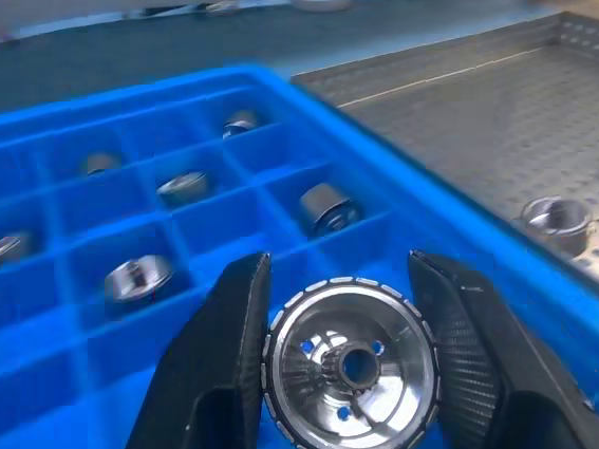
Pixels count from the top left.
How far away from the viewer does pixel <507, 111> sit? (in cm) 39.3 cm
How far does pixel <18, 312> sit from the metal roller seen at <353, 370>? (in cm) 17.1 cm
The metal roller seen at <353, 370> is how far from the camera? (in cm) 9.4 cm
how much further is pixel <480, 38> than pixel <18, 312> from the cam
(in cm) 27.6 cm
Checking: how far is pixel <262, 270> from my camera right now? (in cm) 10.0 cm
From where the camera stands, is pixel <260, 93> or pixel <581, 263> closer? pixel <581, 263>
